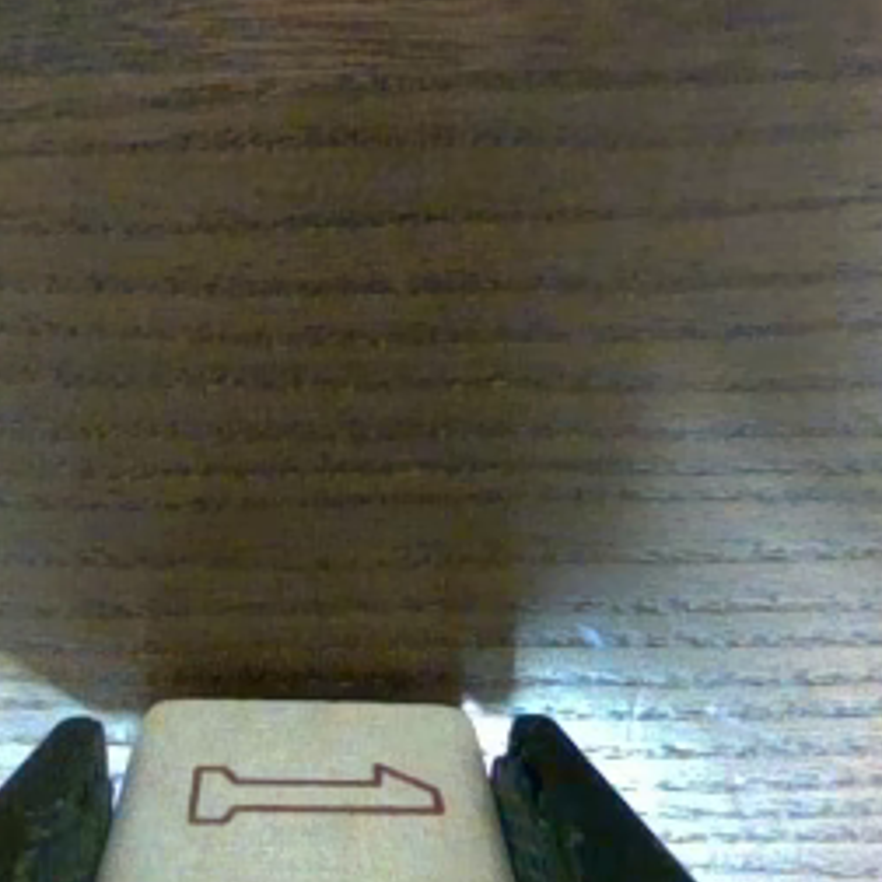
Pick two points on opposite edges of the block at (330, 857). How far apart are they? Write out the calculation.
True span ≈ 2.8 cm
Endpoints: (106, 857), (505, 857)
Span in the image = 505 - 106 = 399 px
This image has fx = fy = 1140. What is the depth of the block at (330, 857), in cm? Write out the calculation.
Distance = focal length · true span / span in the image = 1140 · 2.8 / 399 = 8.0 cm
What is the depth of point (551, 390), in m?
0.095
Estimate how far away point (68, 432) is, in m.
0.097
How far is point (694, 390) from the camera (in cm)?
9.5
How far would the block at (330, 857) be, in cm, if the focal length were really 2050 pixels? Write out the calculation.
Distance = focal length · true span / span in the image = 2050 · 2.8 / 399 = 14.4 cm
